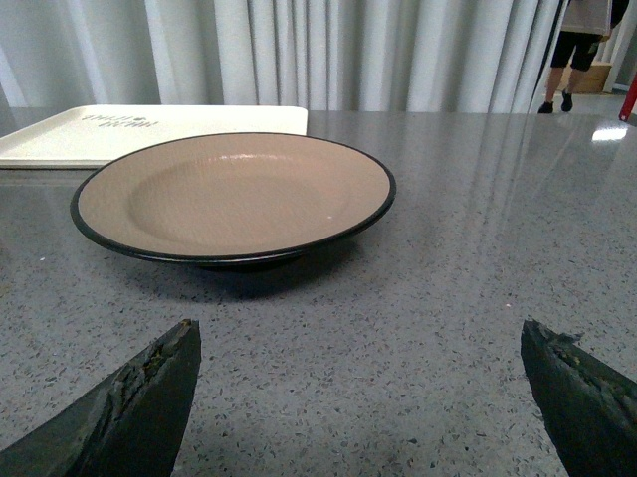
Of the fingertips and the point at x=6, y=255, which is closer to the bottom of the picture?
The fingertips.
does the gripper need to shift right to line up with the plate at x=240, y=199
No.
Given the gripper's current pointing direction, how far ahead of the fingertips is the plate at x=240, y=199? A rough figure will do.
9 in.
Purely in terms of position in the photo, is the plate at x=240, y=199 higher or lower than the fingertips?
Higher.
